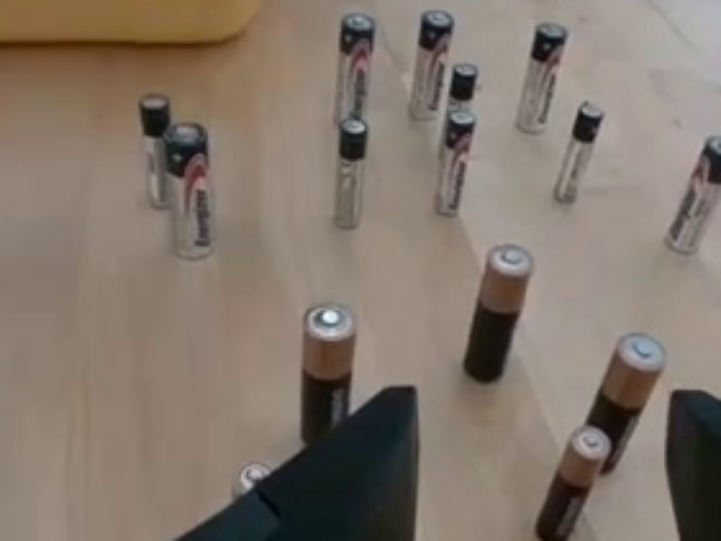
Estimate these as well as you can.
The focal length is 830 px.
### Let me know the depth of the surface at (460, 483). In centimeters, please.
22.9 cm.

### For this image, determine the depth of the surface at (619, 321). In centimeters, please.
27.9 cm.

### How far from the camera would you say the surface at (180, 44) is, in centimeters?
39.5 cm.

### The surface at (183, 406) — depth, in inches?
9.6 in.

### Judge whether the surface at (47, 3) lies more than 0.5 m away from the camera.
No.

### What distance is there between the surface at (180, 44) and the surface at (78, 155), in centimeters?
9.3 cm.

